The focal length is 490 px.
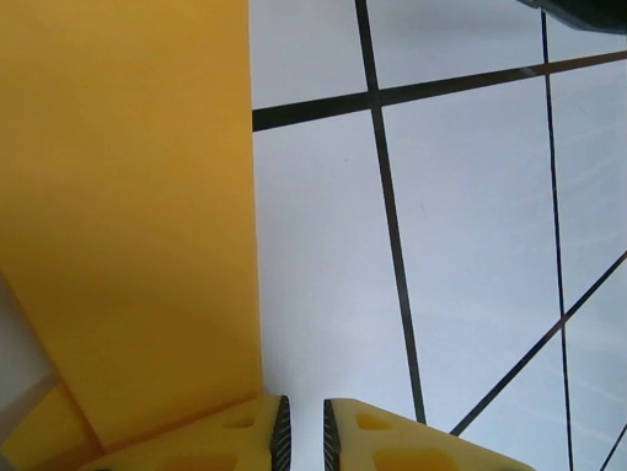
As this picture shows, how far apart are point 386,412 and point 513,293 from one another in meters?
0.104

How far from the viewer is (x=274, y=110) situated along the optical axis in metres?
0.094

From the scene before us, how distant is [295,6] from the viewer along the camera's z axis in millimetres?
96

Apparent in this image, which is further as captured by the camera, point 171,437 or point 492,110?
point 492,110

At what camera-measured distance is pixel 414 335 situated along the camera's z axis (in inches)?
5.12

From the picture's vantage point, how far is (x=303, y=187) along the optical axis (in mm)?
100

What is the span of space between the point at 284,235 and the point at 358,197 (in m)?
0.023

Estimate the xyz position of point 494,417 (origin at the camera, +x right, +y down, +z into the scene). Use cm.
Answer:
(6.1, 6.2, 16.5)

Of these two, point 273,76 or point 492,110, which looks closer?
point 273,76

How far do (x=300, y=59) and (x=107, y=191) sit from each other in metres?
0.048

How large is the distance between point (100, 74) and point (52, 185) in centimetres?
1.7

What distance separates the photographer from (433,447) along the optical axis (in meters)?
0.070

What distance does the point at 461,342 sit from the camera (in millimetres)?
147

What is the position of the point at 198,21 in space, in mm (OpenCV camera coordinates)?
(-19, -35, 79)

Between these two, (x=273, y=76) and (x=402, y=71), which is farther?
(x=402, y=71)

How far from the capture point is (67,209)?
2.65 inches

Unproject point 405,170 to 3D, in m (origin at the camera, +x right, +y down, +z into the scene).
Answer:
(0.023, -0.016, 0.123)

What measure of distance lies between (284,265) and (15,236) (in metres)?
0.049

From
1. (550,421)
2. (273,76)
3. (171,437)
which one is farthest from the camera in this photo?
(550,421)

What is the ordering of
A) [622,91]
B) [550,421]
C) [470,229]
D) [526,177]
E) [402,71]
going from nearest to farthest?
[402,71] → [470,229] → [526,177] → [550,421] → [622,91]

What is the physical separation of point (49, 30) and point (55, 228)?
2.7cm

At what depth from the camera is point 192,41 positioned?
7.9 cm

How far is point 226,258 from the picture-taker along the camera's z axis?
86 millimetres
